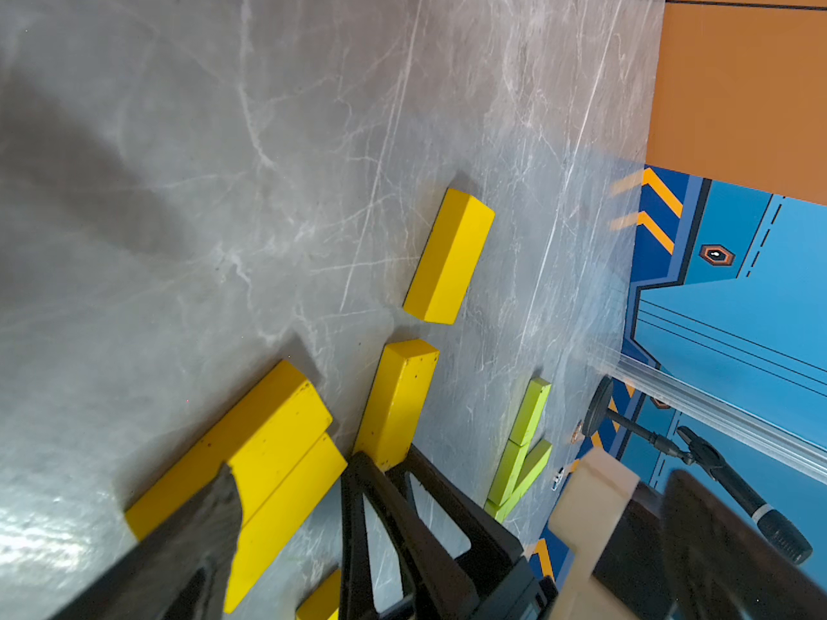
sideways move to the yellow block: 3 cm left
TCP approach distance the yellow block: 9 cm
